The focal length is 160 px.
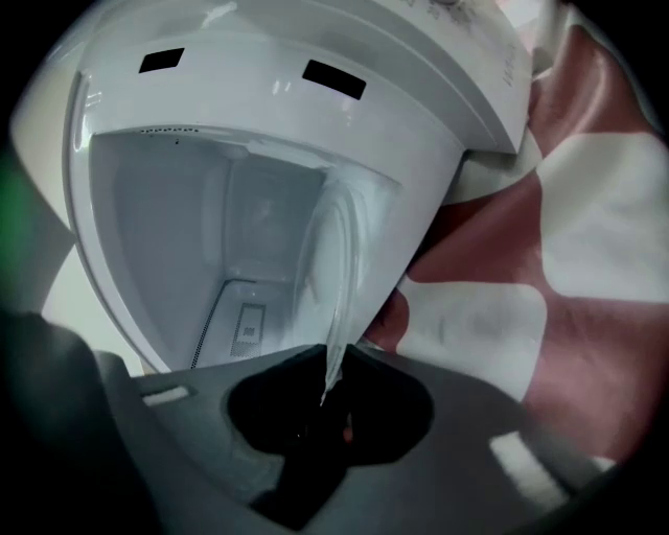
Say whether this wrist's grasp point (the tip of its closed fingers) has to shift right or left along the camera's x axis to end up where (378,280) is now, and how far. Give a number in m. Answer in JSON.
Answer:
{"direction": "right", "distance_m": 0.037}

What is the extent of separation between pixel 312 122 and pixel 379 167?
0.036 metres

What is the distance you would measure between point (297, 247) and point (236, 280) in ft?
0.565

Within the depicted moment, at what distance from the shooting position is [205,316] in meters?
0.239

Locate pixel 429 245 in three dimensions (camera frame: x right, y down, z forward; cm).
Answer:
(6.7, -1.6, 10.3)

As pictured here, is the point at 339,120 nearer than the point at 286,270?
Yes

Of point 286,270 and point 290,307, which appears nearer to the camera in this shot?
point 290,307

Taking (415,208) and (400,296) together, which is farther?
(400,296)

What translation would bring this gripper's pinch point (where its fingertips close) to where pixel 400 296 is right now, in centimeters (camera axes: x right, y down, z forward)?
(5.8, -3.1, 1.1)

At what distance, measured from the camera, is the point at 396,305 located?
4.81 inches

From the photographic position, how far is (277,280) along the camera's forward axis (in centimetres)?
39.3

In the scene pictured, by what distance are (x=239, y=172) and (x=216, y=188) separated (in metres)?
0.053

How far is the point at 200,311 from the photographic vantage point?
0.229 meters

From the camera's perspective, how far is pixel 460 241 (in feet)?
0.257

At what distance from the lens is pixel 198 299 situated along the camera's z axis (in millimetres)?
231

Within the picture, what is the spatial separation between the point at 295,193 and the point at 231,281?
0.828 feet

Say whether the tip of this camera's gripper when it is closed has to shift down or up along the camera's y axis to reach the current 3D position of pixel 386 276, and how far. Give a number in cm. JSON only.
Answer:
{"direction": "up", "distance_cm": 4.7}

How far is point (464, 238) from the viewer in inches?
3.00

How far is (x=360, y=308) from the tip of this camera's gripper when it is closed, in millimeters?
38

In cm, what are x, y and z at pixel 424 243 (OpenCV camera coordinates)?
(6.5, -1.7, 10.5)

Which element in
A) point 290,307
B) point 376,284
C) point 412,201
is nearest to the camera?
point 412,201

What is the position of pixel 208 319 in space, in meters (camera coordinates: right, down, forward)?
(-0.238, 0.097, 0.243)

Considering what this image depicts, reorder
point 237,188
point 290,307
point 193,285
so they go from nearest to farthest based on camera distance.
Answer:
point 193,285
point 237,188
point 290,307

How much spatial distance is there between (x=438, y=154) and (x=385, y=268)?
0.248 feet

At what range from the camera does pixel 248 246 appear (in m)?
0.326

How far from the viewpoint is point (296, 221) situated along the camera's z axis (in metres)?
0.326
